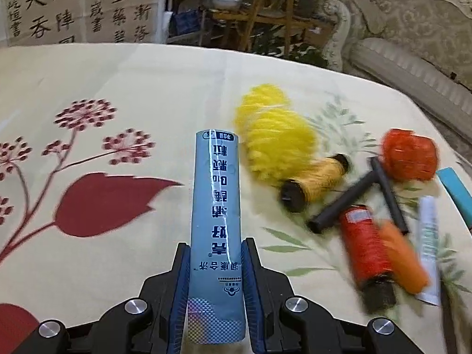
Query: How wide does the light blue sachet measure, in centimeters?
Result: 2.0 centimeters
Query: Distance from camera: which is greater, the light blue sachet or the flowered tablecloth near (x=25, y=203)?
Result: the flowered tablecloth
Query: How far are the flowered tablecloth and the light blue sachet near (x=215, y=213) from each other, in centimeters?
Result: 14.0 centimeters
